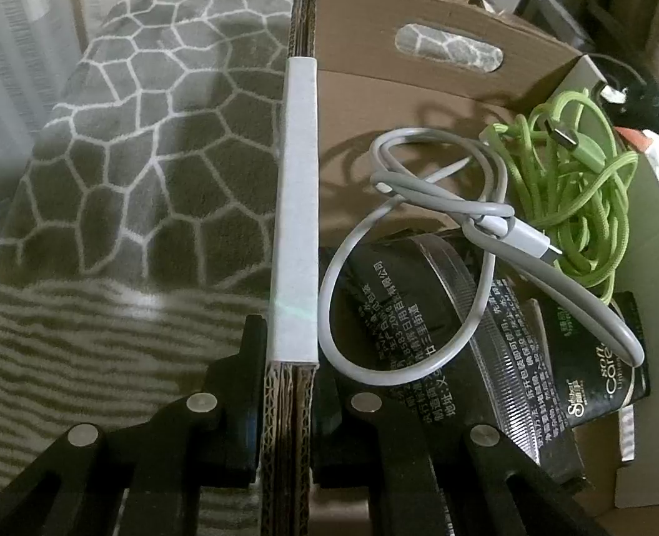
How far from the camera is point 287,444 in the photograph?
2.90 inches

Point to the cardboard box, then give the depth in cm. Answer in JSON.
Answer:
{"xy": [448, 103], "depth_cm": 20.3}

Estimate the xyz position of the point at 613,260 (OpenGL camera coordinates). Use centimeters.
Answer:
(11.9, 0.0, -12.9)

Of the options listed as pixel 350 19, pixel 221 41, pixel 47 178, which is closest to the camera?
pixel 47 178

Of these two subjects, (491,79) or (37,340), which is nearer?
(37,340)

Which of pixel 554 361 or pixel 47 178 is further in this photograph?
pixel 47 178

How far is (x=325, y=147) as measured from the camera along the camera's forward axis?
170mm

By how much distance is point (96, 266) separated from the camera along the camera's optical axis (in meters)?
0.131

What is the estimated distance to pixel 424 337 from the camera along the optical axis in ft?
0.358

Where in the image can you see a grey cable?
(435, 228)

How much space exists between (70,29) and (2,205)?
192 mm

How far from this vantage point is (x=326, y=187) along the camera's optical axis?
0.531 ft

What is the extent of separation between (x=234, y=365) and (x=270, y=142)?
11.8cm

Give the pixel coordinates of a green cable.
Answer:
(579,178)

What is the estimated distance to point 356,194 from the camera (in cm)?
16.4

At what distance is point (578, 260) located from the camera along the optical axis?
13.7 cm

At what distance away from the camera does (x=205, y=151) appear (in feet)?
0.530

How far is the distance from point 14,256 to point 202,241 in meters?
0.085

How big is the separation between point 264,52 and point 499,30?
0.448ft

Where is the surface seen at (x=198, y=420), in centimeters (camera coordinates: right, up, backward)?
(-2.6, -3.1, -7.0)
